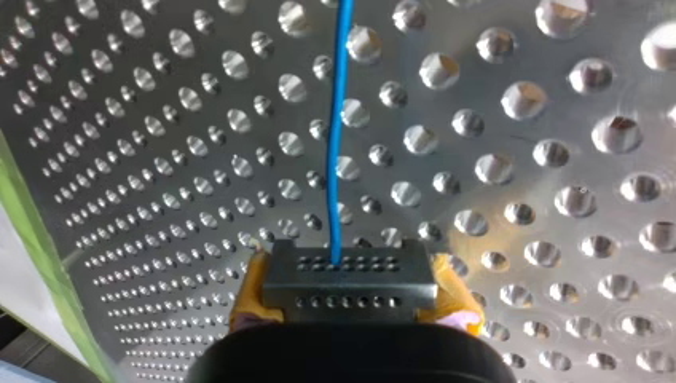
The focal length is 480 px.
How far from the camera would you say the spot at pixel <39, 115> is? 0.223m
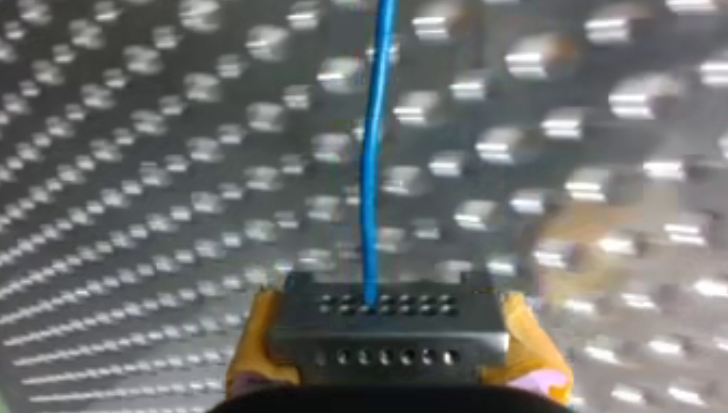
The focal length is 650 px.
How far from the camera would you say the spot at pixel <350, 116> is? 0.149m
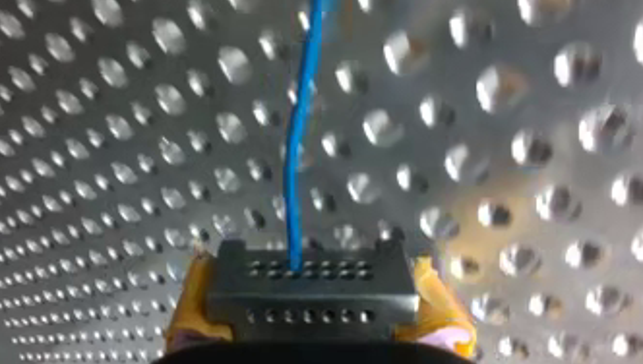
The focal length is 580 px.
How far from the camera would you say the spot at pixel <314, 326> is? 0.112m
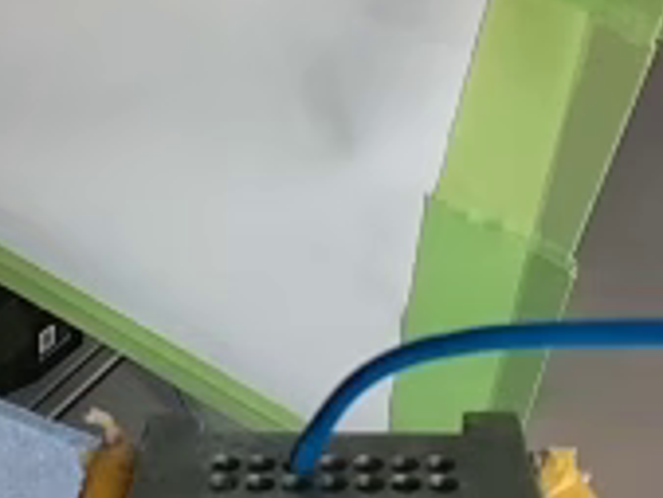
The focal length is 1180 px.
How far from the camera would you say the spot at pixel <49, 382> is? 0.992m
